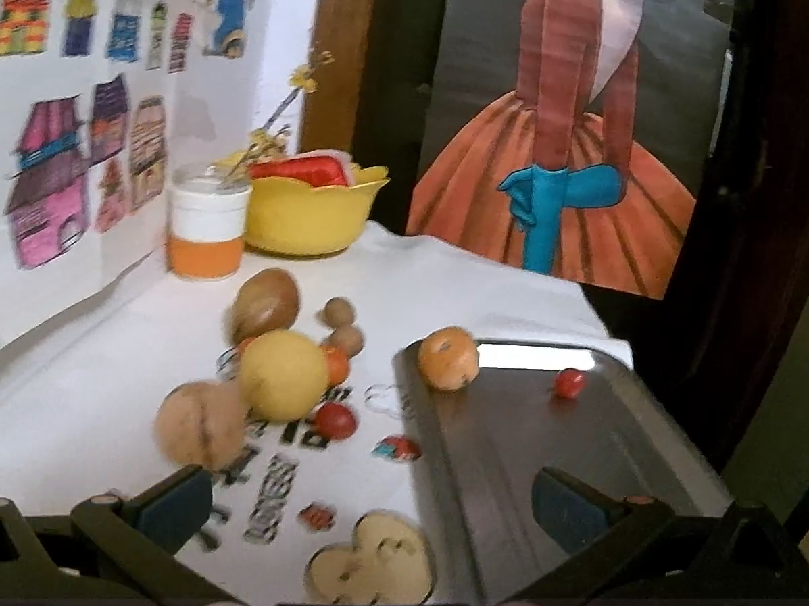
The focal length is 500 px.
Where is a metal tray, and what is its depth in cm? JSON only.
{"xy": [488, 436], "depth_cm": 33.2}
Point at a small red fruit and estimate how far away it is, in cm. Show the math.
Pixel: (334, 421)
Edges: (315, 412), (354, 432)
Span in pixels = sqrt((354 - 315)^2 + (432 - 412)^2) = 44 px
Real span: about 2.7 cm
Depth = focal length * real span / span in pixels = 500 * 2.7 / 44 = 30.7 cm
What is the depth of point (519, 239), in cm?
95.2
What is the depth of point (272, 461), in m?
0.280
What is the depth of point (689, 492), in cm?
28.6
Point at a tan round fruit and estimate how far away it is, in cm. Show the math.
Pixel: (282, 369)
Edges: (283, 330), (283, 421)
Span in pixels = 421 - 330 = 91 px
Real span: about 5.5 cm
Depth = focal length * real span / span in pixels = 500 * 5.5 / 91 = 30.2 cm
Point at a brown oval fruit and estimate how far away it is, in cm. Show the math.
Pixel: (447, 359)
Edges: (439, 330), (458, 389)
Span in pixels = sqrt((458 - 439)^2 + (389 - 330)^2) = 62 px
Real span: about 4.6 cm
Depth = focal length * real span / span in pixels = 500 * 4.6 / 62 = 37.1 cm
